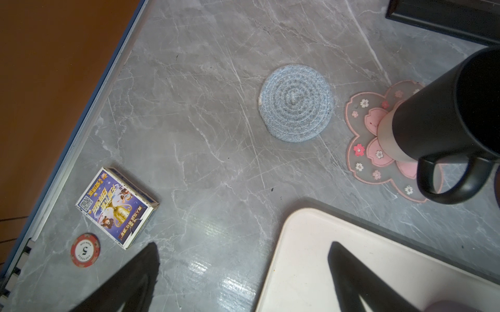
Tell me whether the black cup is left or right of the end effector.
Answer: Right.
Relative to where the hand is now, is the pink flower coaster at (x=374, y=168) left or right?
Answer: Right.
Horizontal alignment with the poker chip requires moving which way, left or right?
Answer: Left.
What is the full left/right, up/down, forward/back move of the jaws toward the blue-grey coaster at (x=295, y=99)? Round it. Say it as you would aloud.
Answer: Right eight centimetres, up four centimetres, forward nineteen centimetres.
